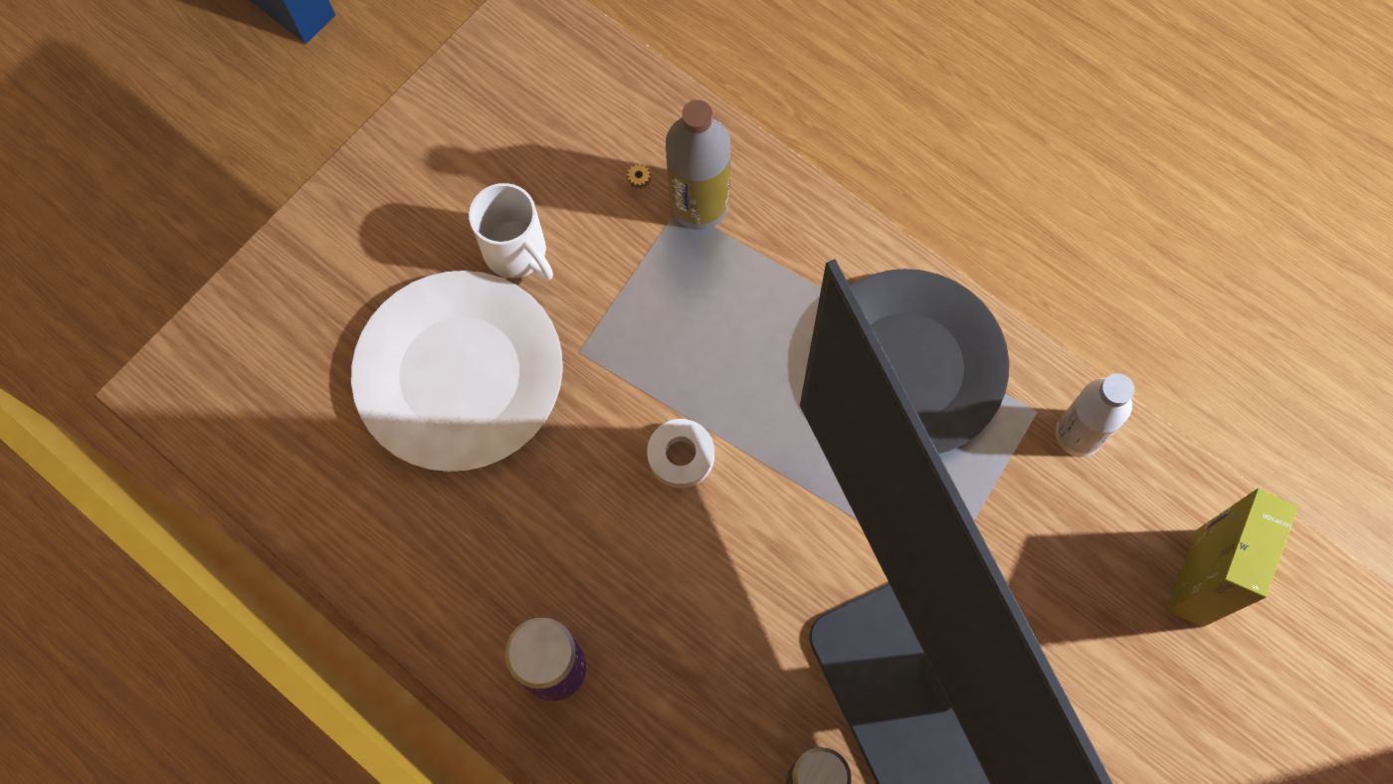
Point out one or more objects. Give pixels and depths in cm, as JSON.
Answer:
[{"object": "box", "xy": [1233, 558], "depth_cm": 130.8}]

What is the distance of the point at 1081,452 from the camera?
1.506m

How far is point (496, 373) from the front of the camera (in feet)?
5.104

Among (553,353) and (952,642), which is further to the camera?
(553,353)

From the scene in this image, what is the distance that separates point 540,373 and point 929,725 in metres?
0.542

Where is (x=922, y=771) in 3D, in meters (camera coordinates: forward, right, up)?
(1.417, 0.222, -0.372)

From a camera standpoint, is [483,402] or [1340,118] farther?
[1340,118]

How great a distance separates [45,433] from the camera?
1.380m

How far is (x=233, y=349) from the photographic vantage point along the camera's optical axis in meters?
1.572

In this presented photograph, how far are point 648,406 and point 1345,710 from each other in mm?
767

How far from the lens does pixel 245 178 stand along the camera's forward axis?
237.1cm

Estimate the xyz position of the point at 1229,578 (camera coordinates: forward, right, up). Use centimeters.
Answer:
(130.3, 48.0, -16.8)

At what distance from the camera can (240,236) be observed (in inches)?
92.12

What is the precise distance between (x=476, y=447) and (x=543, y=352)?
0.409ft

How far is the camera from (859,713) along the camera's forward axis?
143.5 centimetres

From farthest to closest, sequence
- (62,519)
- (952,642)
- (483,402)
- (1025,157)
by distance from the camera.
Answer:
(1025,157), (62,519), (483,402), (952,642)

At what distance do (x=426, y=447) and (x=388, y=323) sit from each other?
146 millimetres

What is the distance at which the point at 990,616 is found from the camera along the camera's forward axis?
1.056m
